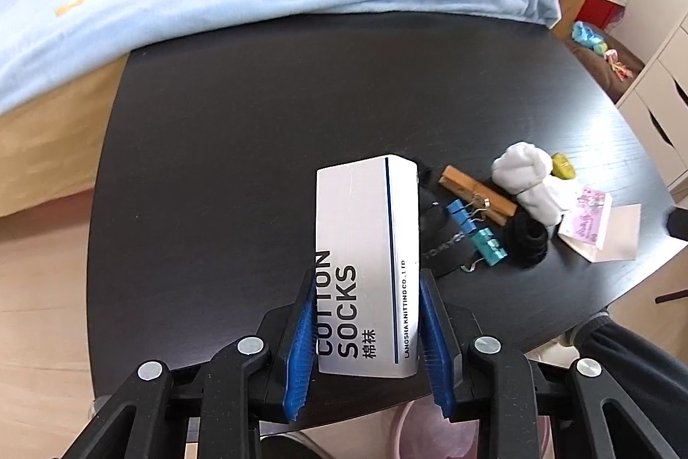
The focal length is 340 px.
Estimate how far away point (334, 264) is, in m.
0.104
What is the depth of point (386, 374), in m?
0.092
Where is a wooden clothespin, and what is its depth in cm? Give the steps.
Location: (467, 189)
Endpoints: (441, 174), (511, 216)
Span in pixels = √((511 − 441)² + (216 − 174)²) = 82 px
Physical span ≈ 6.1 cm
Depth = focal length × physical span / span in pixels = 340 × 6.1 / 82 = 25.3 cm
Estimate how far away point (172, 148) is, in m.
0.239
